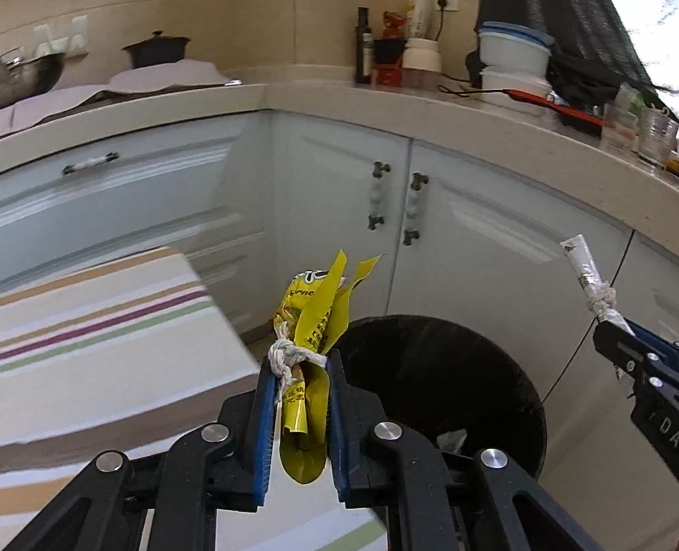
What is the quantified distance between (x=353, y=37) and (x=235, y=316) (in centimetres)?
89.0

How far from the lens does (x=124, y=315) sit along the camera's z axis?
0.288m

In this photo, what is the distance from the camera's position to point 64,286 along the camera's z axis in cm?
31.5

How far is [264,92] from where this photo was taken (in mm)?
686

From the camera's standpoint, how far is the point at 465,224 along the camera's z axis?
47.3 cm

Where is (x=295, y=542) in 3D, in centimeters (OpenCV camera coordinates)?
(-1.9, 14.4, 14.6)

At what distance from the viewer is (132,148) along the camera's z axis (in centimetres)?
56.5

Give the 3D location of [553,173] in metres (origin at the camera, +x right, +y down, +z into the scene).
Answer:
(0.240, -0.111, 0.320)

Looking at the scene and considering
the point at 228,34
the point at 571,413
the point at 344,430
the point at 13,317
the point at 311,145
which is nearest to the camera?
the point at 344,430

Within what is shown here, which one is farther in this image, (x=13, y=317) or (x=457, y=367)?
(x=457, y=367)

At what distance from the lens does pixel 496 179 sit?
0.409 metres

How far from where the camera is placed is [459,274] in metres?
0.508

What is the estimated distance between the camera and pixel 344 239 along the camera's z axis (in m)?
0.693

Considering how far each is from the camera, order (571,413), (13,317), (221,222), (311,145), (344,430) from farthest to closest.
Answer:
(221,222)
(311,145)
(571,413)
(13,317)
(344,430)

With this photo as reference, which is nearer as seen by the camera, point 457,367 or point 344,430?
point 344,430

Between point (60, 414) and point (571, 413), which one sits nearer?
point (60, 414)

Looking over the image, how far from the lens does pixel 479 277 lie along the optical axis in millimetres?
482

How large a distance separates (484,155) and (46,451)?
0.523 metres

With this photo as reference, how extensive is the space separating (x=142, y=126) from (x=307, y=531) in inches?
27.11

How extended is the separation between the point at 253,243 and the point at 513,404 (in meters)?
0.727

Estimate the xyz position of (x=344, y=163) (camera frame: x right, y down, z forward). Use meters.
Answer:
(0.012, -0.207, 0.617)

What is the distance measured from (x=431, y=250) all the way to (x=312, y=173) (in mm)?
313

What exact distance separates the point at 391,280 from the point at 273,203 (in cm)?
40.2
